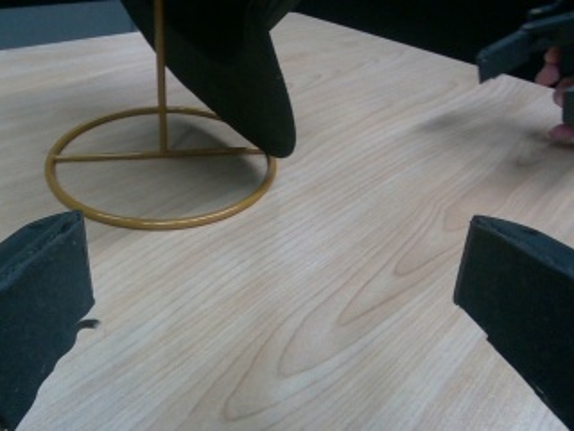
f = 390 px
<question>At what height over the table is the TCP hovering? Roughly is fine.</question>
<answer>The drop is 7 centimetres.</answer>
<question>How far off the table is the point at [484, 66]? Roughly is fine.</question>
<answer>Its height is 6 centimetres.</answer>
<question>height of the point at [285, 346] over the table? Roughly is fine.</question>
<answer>It's 0 centimetres up.</answer>
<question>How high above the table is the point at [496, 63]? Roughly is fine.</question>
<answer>Its height is 6 centimetres.</answer>
